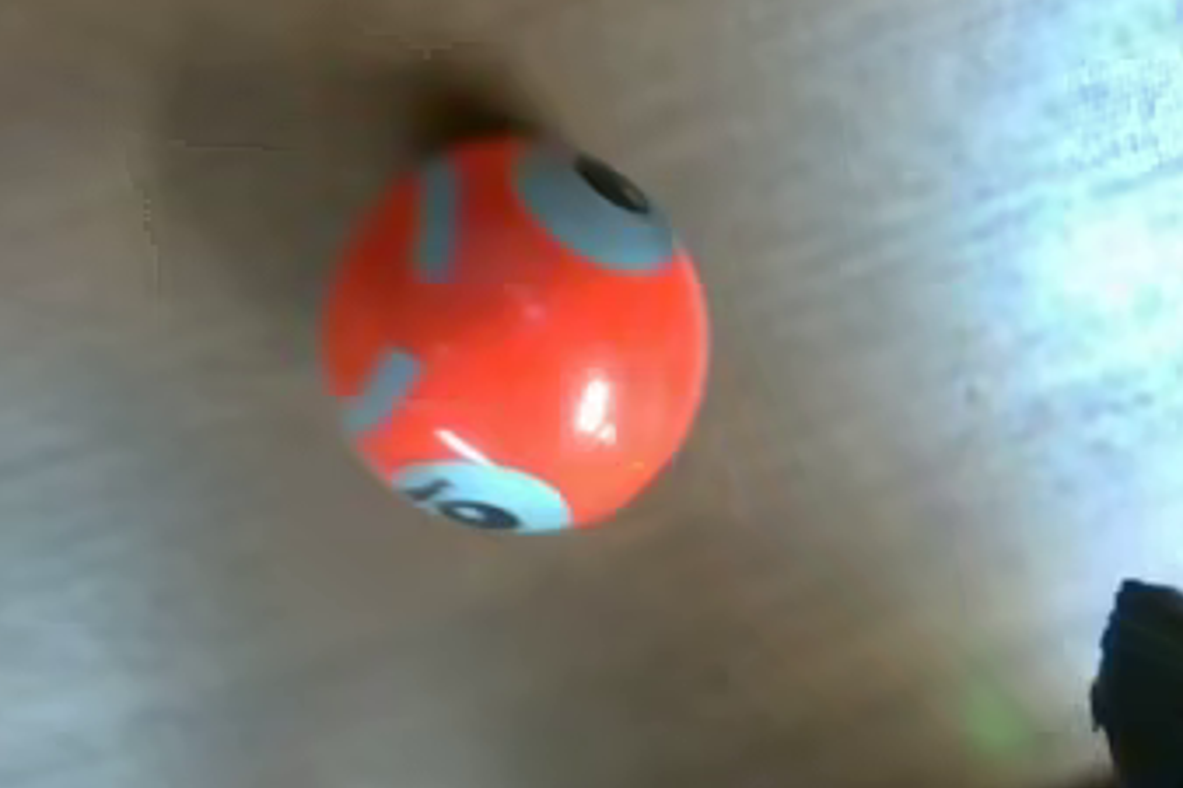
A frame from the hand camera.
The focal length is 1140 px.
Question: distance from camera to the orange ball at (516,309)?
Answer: about 0.148 m

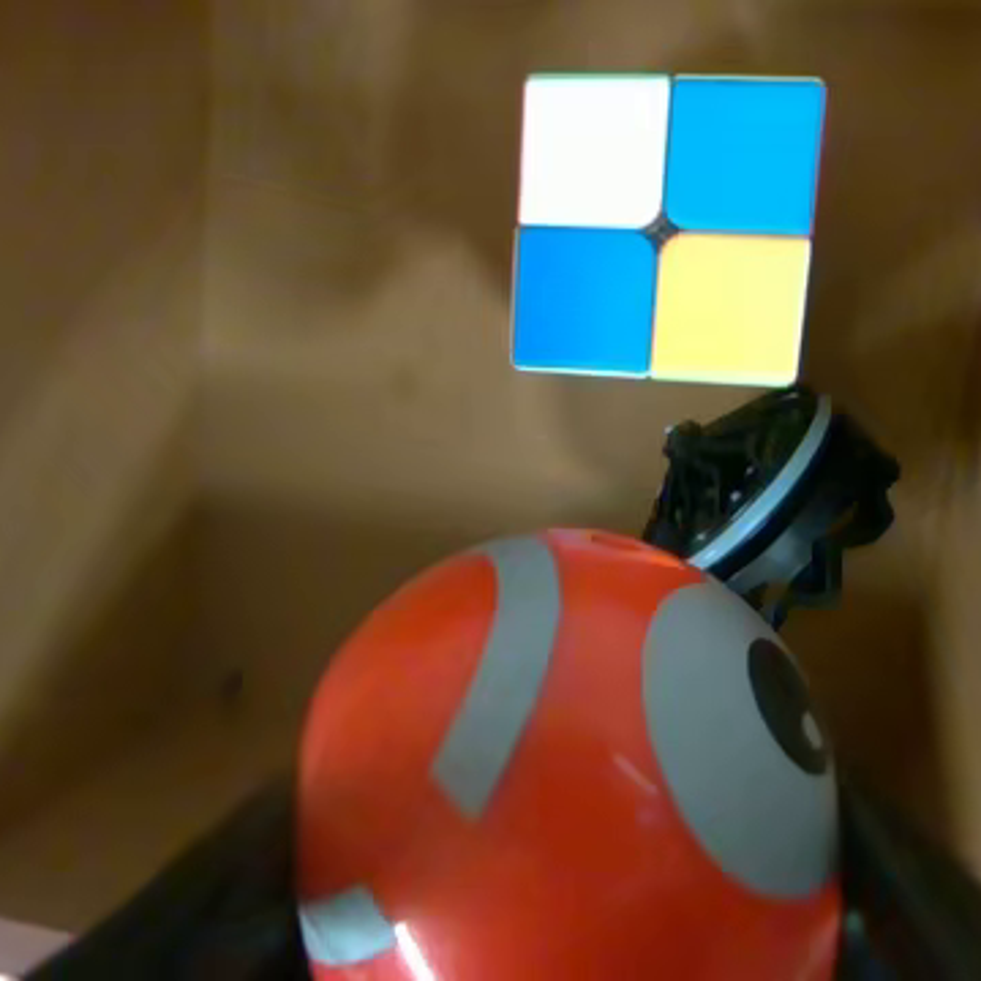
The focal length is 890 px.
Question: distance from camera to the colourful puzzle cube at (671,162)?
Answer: about 0.148 m

